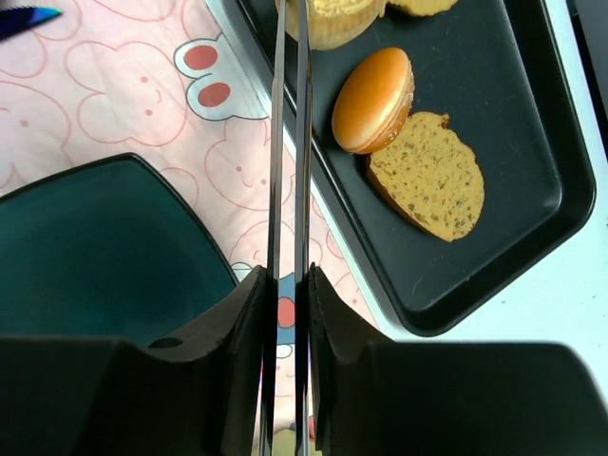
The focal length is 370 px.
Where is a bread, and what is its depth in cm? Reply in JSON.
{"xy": [427, 173], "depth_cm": 29.7}
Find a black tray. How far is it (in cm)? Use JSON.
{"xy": [486, 64], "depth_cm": 32.6}
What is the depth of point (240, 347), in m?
0.07
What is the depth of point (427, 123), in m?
0.29
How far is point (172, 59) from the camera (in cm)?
24.9
